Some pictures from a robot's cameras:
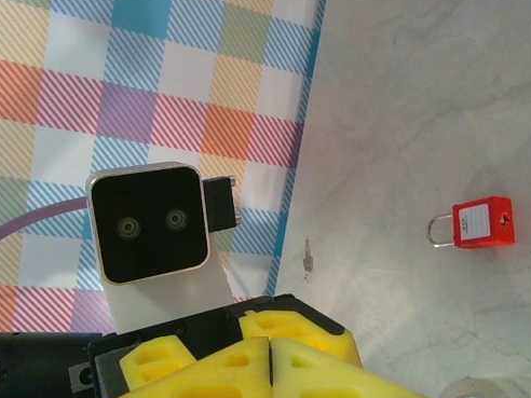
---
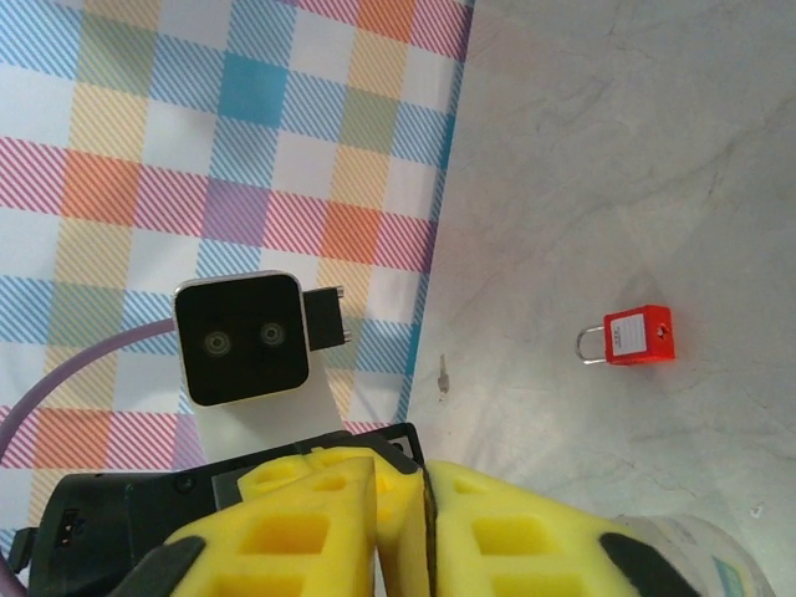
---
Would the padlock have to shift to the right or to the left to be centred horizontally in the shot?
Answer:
left
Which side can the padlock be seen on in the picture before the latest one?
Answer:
right
